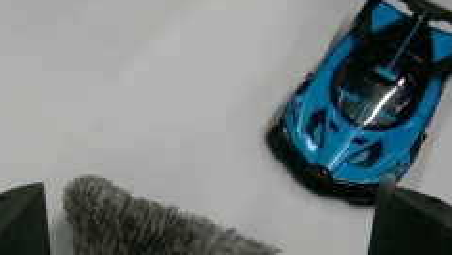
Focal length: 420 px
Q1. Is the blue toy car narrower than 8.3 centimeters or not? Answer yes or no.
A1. yes

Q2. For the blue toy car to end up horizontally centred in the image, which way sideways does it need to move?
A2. left

